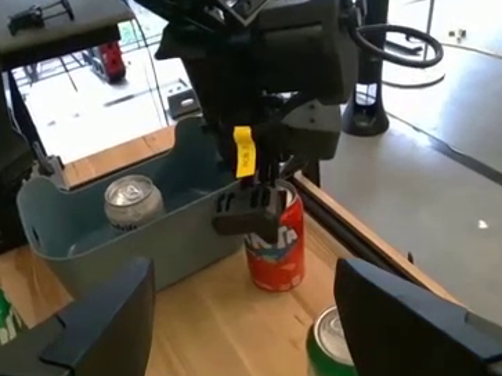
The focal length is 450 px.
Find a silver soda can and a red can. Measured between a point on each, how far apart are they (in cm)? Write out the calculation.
Silver soda can: at (134, 199), depth ≈ 50.6 cm
Red can: at (275, 260), depth ≈ 48.4 cm
Offset across the image ≈ 16.9 cm
Depth offset = 50.6 - 48.4 = 2.2 cm
Straight-line distance = √(offset across the image² + depth offset²) = √(16.9² + 2.2²) = 17.0 cm
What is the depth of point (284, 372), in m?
0.441
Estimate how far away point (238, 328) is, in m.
0.489
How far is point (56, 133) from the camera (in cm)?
270.1
